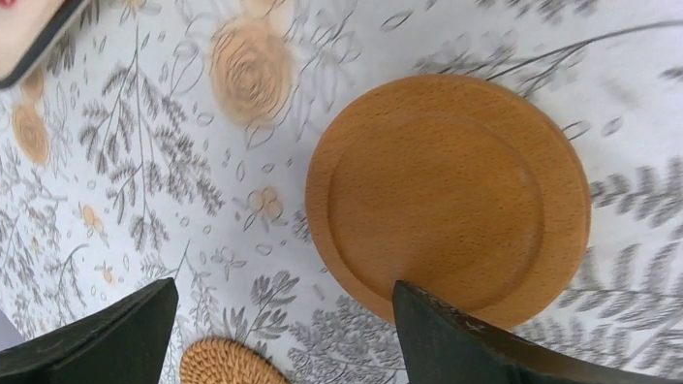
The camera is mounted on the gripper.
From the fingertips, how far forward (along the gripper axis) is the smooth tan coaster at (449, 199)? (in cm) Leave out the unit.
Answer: 1.1
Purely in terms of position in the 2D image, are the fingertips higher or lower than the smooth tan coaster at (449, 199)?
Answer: lower
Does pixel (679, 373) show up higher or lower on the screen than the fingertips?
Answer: lower
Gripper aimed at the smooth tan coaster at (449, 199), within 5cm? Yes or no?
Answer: no
